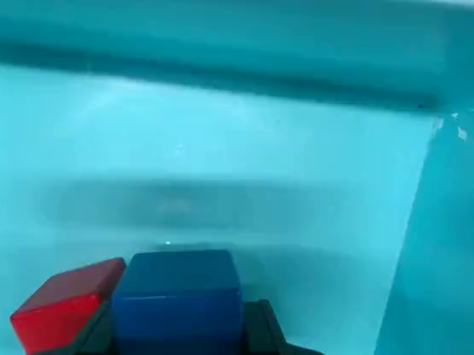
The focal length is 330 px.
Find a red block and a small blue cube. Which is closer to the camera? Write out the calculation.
Red block: pixel (47, 322), depth ≈ 15.5 cm
Small blue cube: pixel (176, 304), depth ≈ 11.4 cm
Depths: 11.4 < 15.5
Closer: small blue cube
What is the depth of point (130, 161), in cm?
19.5
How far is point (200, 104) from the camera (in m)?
0.188
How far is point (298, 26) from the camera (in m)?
0.119
